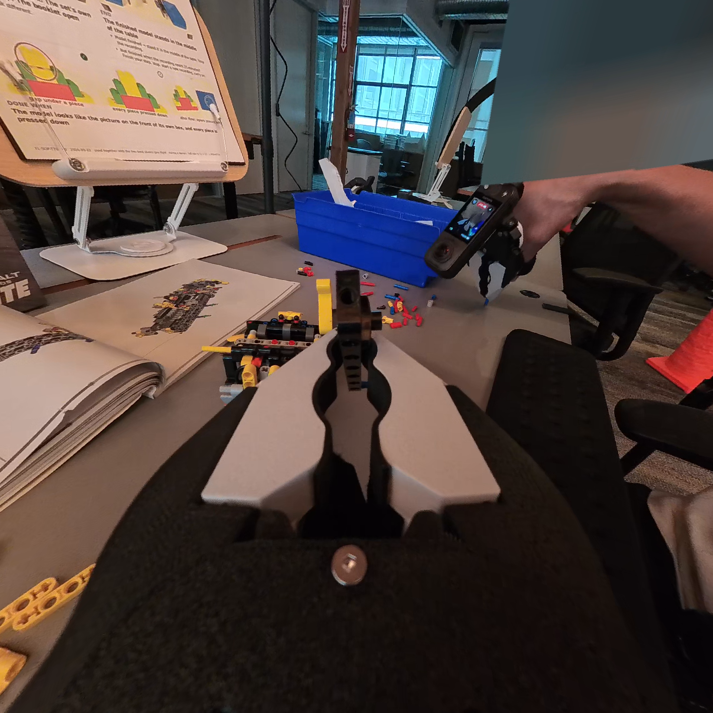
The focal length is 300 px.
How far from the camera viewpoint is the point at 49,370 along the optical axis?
0.683 feet

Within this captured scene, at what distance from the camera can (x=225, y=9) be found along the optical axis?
3486 millimetres

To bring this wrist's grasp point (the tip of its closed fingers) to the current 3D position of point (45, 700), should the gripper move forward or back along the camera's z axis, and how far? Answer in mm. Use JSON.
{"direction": "back", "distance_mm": 113}

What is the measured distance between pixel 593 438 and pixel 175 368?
1.186 ft

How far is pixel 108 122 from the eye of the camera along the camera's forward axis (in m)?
0.351

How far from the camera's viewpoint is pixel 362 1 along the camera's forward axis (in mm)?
4284

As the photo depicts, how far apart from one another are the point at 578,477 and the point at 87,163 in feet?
1.788

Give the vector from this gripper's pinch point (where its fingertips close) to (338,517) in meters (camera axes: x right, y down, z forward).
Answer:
(-0.011, 0.114, 0.033)

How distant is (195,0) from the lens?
10.479 ft

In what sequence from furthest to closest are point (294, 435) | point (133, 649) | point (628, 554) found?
point (628, 554)
point (294, 435)
point (133, 649)

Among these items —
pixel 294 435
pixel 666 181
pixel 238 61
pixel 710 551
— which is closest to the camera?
pixel 294 435

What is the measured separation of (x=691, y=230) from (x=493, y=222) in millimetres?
196

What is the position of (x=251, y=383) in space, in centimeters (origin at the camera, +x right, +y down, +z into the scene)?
(-6.8, 1.8, 19.6)

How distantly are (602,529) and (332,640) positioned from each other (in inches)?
8.40

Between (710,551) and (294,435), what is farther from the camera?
(710,551)

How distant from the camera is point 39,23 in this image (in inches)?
12.00

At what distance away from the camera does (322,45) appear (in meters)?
4.951

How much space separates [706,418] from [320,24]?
7.015 m

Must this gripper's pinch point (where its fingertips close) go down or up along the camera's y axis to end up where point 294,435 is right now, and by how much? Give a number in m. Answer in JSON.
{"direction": "down", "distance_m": 0.035}

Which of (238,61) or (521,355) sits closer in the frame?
(521,355)

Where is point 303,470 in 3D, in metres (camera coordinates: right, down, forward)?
(-0.012, 0.026, 0.069)

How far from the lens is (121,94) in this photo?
36.2cm

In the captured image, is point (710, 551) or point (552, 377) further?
point (552, 377)

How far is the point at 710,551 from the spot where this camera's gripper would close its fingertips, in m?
0.299

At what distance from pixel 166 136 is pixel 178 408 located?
39.1cm

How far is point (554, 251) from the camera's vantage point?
89.1cm

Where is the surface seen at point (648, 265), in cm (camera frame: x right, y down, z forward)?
(88.8, -27.6, 90.9)
